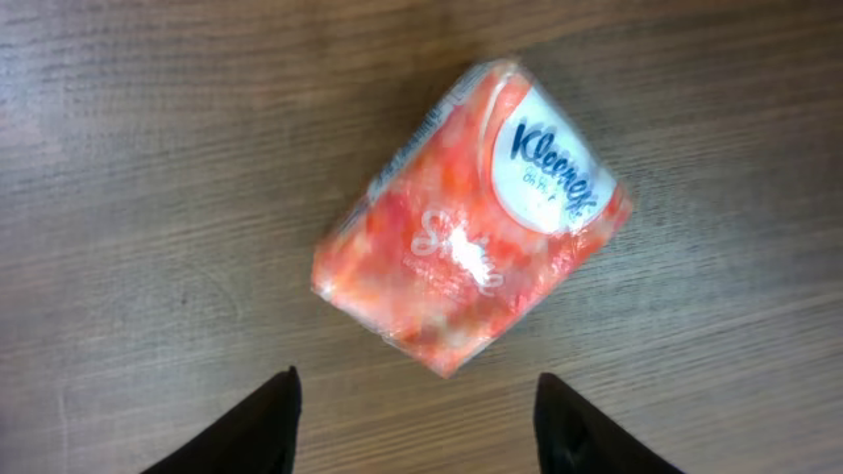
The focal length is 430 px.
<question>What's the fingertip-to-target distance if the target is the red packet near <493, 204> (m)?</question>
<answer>The fingertips are 0.047 metres from the red packet near <493, 204>.</answer>
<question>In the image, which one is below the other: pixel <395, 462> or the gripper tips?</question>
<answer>In the image, pixel <395, 462> is below the gripper tips.</answer>
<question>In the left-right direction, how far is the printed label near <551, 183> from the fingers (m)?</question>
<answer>For the printed label near <551, 183>: 0.032 metres to the right.</answer>
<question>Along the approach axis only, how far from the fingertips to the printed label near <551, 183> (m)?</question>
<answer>The printed label near <551, 183> is 0.025 metres ahead.</answer>
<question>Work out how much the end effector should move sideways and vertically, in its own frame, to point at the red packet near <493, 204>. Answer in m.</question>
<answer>The in-plane displacement from the gripper axis to the red packet near <493, 204> amounts to 0.018 metres to the right and 0.035 metres up.</answer>
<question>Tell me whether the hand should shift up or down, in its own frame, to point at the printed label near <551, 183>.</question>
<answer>For pointing at the printed label near <551, 183>, the required vertical shift in the gripper frame is up.</answer>
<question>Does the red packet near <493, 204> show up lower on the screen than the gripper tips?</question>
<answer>No.</answer>
